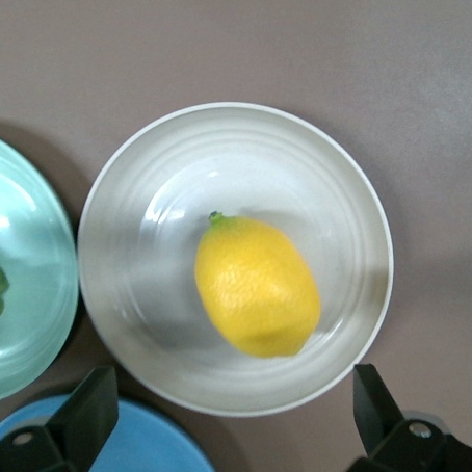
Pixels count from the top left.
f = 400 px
Which way must the blue plate at <140, 446> move to reach the yellow lemon, left or right? Answer: right
Should the blue plate at <140, 446> go down or up in the frame in order to reach the yellow lemon? Answer: up
Which horizontal side of the robot's hand does the beige plate at <134, 285> occupy in the photo? Answer: left
The blue plate at <140, 446> doesn't move. Which direction in the frame, up or down, does the beige plate at <134, 285> have to travel to reach it? Answer: down
